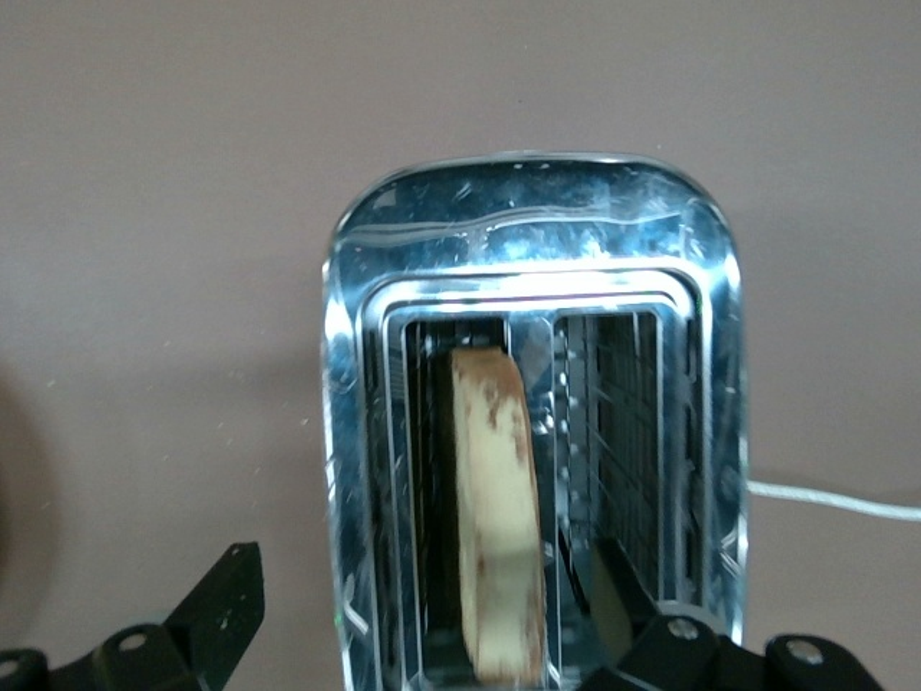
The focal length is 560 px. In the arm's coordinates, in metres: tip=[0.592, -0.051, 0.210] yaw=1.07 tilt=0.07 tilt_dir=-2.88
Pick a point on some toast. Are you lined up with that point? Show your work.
Toast: pixel (500, 520)
Where the gripper would land: (440, 495)
Gap right in the image ≈ 0.022 m
Gap up in the image ≈ 0.012 m (measured parallel to the ground, though from here the point appears below the landing spot)
Image right, in the arm's axes = (cos(yaw), sin(yaw)) = (cos(1.07), sin(1.07)) = (0.480, 0.877)
Image up, in the arm's axes = (-sin(yaw), cos(yaw)) = (-0.877, 0.480)
Move = gap right * image right + gap up * image up = 0.022 * (0.480, 0.877) + 0.012 * (-0.877, 0.480) = (0.000, 0.025) m
Target = tip + move = (0.592, -0.051) + (0.000, 0.025) = (0.592, -0.026) m
Distance to move = sqrt(0.000^2 + 0.025^2) = 0.025 m
Lined up (within 0.02 m)? 0.025 >= 0.02, so no
